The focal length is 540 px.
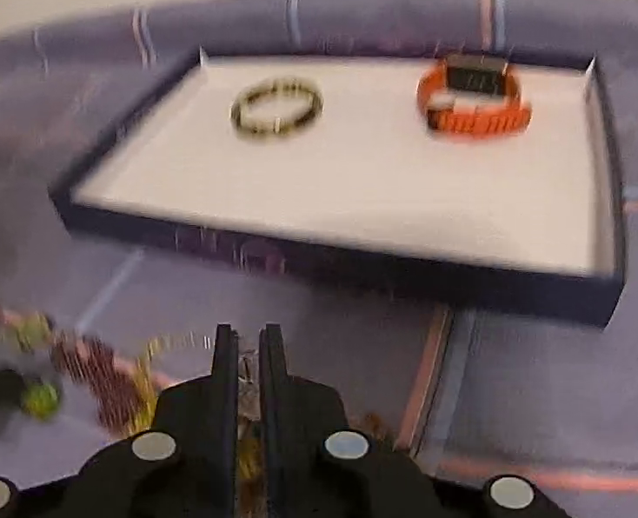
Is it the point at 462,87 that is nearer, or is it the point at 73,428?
the point at 73,428

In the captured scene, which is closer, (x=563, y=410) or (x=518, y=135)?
(x=563, y=410)

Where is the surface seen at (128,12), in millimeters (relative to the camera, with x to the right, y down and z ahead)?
(-193, -254, 484)

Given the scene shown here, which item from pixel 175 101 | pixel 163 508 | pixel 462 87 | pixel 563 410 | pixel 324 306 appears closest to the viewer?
pixel 163 508

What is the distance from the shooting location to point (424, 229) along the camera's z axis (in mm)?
258

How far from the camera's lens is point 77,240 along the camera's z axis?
0.296m

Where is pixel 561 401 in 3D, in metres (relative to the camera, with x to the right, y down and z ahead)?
(0.093, 0.055, 0.183)

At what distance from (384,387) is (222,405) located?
0.119m

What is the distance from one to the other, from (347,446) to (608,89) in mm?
336

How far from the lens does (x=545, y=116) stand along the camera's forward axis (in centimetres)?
30.4

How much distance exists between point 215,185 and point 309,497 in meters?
0.256

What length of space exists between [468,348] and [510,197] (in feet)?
0.309

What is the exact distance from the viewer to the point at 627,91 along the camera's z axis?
31.0 cm

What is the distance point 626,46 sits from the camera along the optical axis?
337 millimetres

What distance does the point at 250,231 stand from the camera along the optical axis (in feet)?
0.766

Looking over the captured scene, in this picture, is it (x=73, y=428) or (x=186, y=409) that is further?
(x=73, y=428)

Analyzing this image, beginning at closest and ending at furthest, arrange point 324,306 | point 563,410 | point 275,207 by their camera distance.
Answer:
point 563,410 → point 324,306 → point 275,207

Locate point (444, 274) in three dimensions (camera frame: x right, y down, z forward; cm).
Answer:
(5.0, 0.7, 20.8)

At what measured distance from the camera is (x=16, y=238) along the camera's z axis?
30.8 cm

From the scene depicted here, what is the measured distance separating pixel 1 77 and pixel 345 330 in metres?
0.615

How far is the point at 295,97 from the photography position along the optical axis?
36.3cm

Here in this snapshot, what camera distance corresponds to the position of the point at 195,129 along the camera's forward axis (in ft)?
1.183

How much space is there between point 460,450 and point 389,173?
162mm
